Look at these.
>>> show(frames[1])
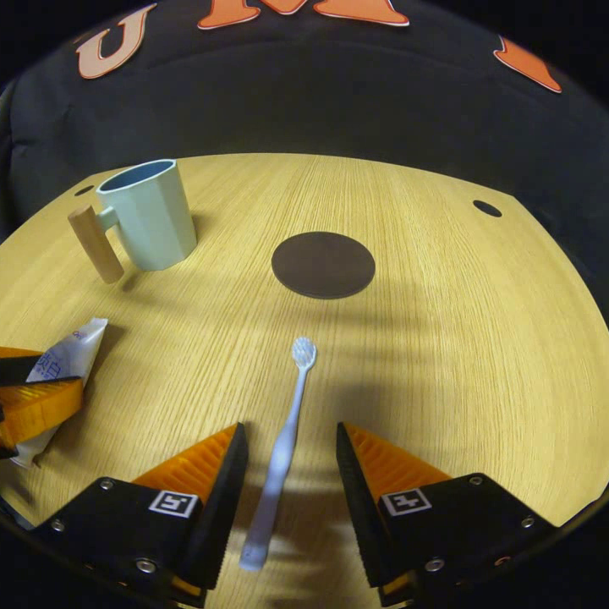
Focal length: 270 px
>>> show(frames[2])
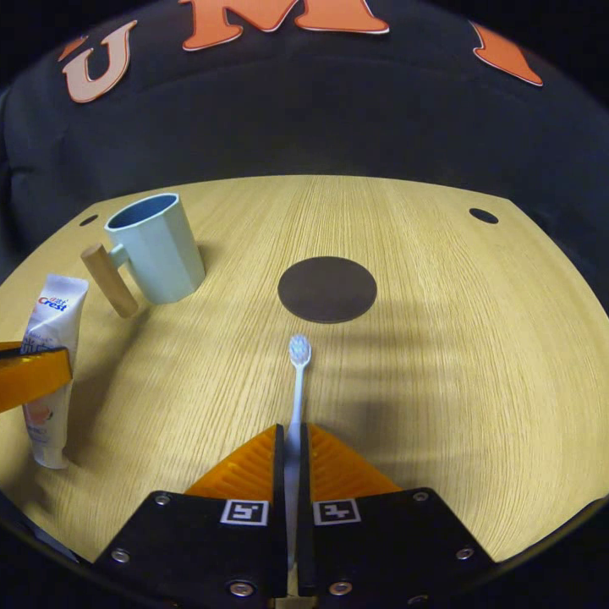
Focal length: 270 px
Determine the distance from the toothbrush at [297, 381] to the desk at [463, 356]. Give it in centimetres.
13.5

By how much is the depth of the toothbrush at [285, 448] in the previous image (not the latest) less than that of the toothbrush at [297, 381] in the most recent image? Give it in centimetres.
4.1

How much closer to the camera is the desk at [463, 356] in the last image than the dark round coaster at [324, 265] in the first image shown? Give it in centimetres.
5.4

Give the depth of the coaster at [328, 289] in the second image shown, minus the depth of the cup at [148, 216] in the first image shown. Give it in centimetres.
5.9

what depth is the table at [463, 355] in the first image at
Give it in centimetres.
16.9

